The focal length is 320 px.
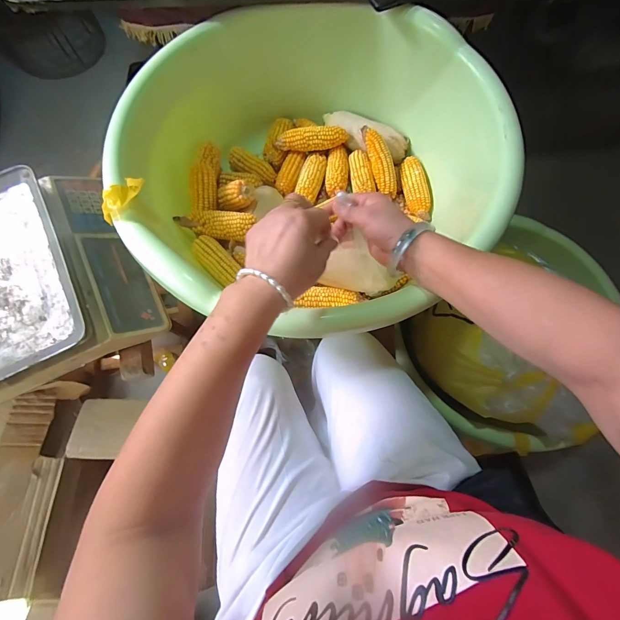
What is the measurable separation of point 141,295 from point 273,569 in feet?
1.496

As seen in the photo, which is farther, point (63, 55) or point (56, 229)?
point (63, 55)

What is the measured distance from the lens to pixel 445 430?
445mm

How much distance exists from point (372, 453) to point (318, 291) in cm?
24.2

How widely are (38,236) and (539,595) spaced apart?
2.294 ft

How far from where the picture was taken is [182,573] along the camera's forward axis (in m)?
0.216

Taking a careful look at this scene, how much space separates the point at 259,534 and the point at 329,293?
1.059 feet

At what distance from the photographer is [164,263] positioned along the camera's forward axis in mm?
391

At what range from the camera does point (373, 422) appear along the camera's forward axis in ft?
1.432

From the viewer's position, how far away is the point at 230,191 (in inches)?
21.61

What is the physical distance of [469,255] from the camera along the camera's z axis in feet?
1.057

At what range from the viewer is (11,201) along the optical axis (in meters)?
0.531

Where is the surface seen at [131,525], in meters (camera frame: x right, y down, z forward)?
(-0.115, 0.138, 0.212)

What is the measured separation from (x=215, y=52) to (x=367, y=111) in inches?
11.94

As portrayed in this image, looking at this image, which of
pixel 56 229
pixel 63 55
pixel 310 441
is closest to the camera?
pixel 310 441

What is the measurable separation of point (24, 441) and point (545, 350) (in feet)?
3.398

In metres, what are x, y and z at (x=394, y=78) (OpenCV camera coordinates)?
(0.157, -0.430, 0.589)

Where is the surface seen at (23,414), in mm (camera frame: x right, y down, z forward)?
(-658, 239, 756)

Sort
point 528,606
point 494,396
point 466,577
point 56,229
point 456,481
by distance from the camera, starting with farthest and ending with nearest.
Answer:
point 494,396
point 56,229
point 456,481
point 466,577
point 528,606

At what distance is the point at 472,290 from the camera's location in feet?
1.037

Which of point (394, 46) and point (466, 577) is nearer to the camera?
point (466, 577)

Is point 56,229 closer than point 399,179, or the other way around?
point 56,229

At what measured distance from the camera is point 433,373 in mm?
727
